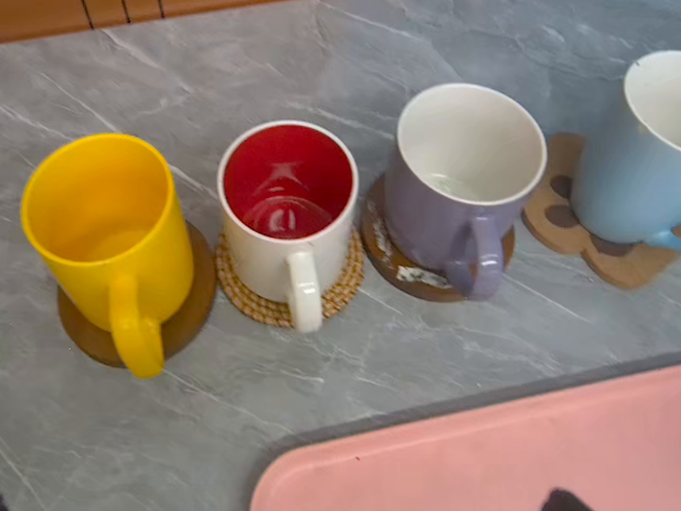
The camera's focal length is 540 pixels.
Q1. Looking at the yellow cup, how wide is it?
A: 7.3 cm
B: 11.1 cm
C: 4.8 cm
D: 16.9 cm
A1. A: 7.3 cm

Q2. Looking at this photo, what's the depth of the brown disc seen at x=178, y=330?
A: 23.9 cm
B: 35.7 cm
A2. B: 35.7 cm

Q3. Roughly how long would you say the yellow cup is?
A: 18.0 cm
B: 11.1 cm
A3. B: 11.1 cm

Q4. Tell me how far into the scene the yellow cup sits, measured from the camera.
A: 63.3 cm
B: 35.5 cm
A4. B: 35.5 cm

